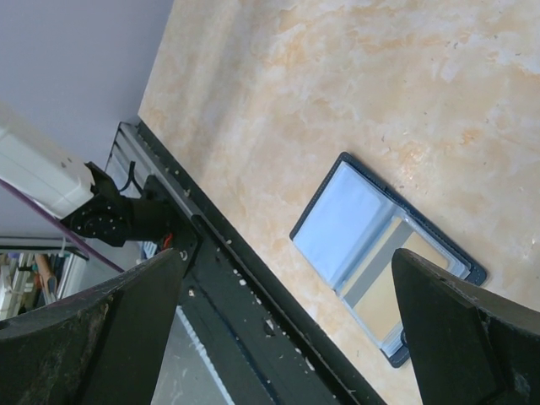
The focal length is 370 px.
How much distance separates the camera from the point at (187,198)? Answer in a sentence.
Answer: The camera is 545 mm from the point at (187,198).
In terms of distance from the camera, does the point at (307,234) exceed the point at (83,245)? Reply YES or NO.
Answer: NO
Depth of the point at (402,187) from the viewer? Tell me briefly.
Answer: 289 mm, roughly.
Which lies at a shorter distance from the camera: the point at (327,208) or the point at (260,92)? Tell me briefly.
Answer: The point at (327,208), I think.
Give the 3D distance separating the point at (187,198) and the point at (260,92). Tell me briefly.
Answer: Approximately 197 mm.
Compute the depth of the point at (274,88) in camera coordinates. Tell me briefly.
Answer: Estimated at 421 mm.
